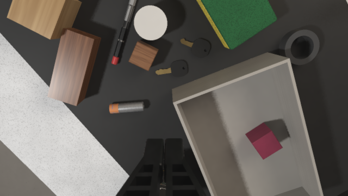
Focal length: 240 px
Prompt: What's the distance from my viewpoint to the cylinder near (151, 22)?
1) 11.9 inches 2) 20.8 inches
Response: 1

Prompt: Next, the distance between pixel (282, 178) and the key near (175, 69).
1) 49.6 inches 2) 22.7 inches 3) 10.4 inches 4) 108.4 inches
Response: 3

Prompt: How far does the pencil near (123, 31) lie from the point of view of this shot?
1) 25.8 inches 2) 51.2 inches 3) 13.0 inches 4) 6.5 inches
Response: 3

Prompt: Distance of pixel (2, 65) relative to the bin near (239, 115)?
1) 4.1 inches 2) 14.2 inches 3) 7.6 inches
Response: 2

Prompt: Distance of the cylinder near (151, 22) relative to the block near (143, 55)?
1) 1.7 inches 2) 5.8 inches 3) 3.1 inches 4) 0.9 inches
Response: 1

Prompt: What's the z-distance of the battery near (126, 107) from the camera?
1) 25.0 inches 2) 14.0 inches 3) 7.8 inches 4) 44.8 inches
Response: 2

Prompt: How much greater is the camera distance to the key near (175, 69) than to pixel (238, 76)?
1) 6.6 inches 2) 3.8 inches 3) 2.2 inches 4) 11.6 inches
Response: 3

